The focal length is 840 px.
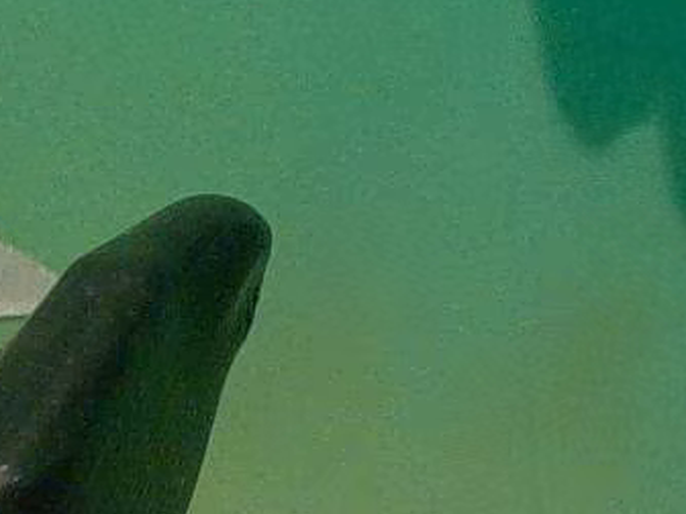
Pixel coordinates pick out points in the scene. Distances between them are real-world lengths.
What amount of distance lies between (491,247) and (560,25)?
45mm

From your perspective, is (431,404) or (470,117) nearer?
(470,117)

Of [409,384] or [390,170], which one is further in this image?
[409,384]

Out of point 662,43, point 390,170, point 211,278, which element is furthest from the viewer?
point 390,170

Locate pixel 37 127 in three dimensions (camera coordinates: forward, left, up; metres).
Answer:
(0.149, 0.052, 0.023)

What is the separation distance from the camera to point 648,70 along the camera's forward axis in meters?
0.117

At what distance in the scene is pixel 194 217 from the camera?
88 millimetres

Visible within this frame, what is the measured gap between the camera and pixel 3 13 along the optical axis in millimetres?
134

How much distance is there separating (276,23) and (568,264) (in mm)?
65

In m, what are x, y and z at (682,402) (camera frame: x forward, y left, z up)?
(0.162, -0.067, -0.029)

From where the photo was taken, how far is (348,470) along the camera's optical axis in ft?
0.655

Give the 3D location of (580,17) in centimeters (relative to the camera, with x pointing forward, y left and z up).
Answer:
(11.4, -3.4, 3.4)

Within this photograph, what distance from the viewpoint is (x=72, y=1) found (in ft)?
0.425

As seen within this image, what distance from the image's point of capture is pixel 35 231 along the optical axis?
167 millimetres

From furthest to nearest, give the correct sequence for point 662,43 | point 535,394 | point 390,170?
point 535,394, point 390,170, point 662,43

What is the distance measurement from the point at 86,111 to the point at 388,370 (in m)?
0.076

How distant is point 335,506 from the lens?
0.211 m

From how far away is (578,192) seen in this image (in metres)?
0.135

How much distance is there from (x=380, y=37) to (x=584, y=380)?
8.2 centimetres

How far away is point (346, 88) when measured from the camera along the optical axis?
13.0 centimetres

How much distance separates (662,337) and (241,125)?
0.086 metres

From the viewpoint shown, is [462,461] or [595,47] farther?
[462,461]

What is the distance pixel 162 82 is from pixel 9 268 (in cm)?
6.2
